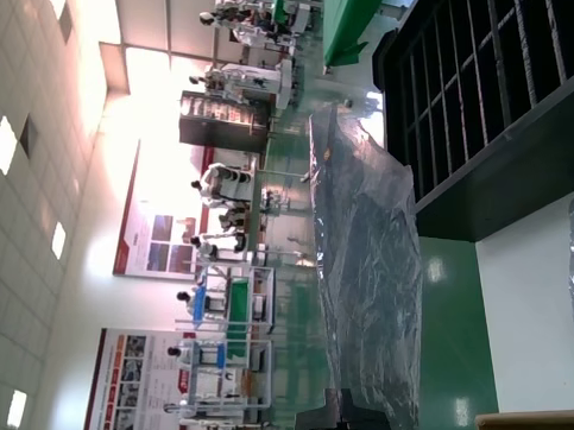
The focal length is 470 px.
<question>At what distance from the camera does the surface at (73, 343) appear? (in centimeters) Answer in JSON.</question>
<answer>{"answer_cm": 751.8}</answer>
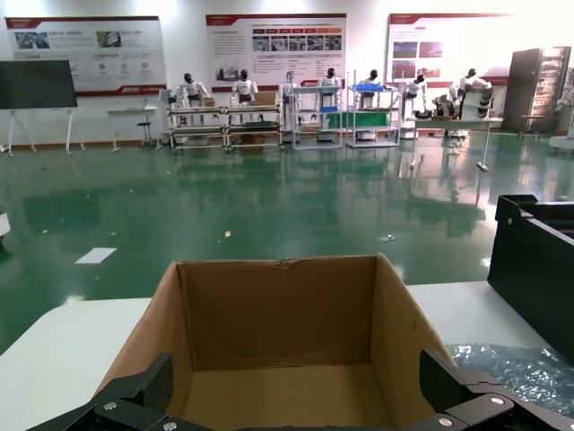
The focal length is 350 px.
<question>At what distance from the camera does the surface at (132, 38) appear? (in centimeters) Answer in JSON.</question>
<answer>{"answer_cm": 649.7}</answer>
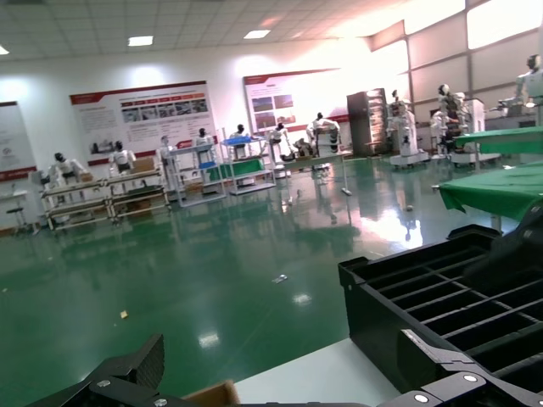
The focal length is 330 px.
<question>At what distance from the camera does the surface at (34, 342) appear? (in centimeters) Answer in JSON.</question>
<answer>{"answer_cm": 248.4}</answer>
